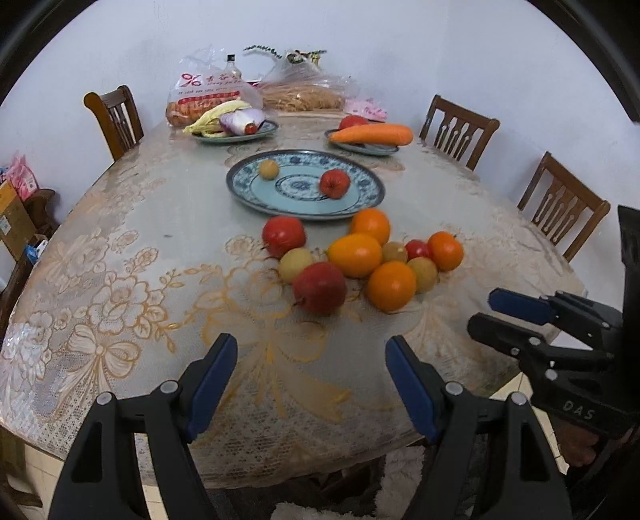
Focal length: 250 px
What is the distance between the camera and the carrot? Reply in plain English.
The scene depth at the carrot is 15 inches.

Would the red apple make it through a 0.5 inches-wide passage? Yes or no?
no

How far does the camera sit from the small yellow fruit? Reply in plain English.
The small yellow fruit has a depth from the camera of 10 inches.

